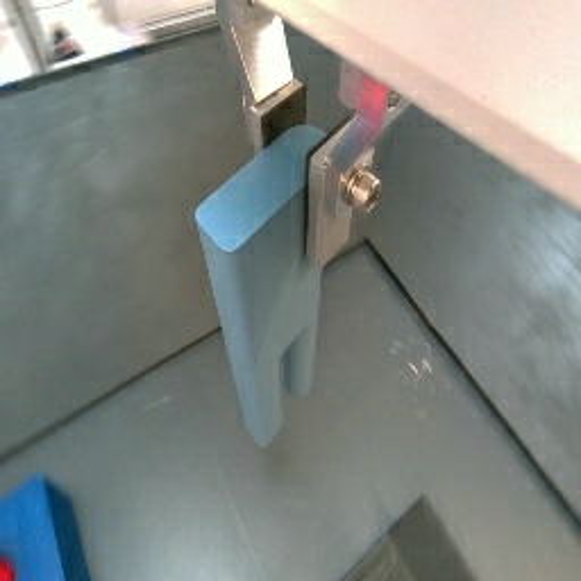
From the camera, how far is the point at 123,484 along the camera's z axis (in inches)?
11.99

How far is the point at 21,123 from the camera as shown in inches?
11.27

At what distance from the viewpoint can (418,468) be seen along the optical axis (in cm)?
32.4

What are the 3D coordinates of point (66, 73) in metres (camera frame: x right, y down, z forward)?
(-0.185, -0.139, 0.300)

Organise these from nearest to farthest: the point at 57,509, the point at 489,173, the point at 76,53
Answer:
the point at 57,509 < the point at 489,173 < the point at 76,53

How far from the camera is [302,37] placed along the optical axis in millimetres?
381

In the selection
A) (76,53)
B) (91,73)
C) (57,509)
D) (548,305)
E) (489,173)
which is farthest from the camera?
(76,53)

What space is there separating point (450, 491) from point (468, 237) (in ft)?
0.638

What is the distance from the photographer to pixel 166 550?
284 mm

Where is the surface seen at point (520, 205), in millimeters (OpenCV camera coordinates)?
(239, -64, 353)

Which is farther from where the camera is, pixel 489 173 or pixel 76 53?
pixel 76 53

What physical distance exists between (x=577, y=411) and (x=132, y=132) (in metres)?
0.441

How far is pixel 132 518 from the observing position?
292 mm

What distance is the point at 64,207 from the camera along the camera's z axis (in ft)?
0.997

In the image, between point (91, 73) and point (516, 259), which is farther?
point (516, 259)

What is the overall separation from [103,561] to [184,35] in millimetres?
349

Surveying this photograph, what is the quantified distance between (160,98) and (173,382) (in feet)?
0.669

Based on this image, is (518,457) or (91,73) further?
(518,457)

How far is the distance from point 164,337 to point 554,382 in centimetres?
37.0

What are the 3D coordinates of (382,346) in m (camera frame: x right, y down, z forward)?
(0.107, 0.045, 0.383)

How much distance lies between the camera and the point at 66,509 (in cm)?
27.9

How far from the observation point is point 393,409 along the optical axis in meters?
0.350

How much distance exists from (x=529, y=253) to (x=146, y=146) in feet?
1.235
